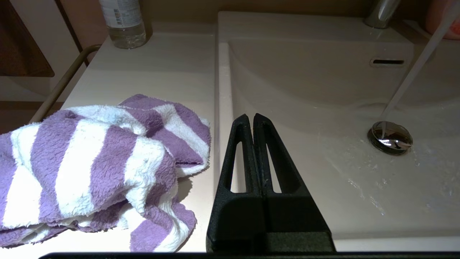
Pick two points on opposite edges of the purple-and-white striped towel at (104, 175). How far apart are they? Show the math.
Physical span ≈ 12.5 cm
Endpoints: (103, 230), (106, 105)
Apparent span = √((106 - 103)² + (230 - 105)²) = 125 px
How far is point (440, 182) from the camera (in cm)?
33.7
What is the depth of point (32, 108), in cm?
59.9
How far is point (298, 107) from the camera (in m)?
0.42
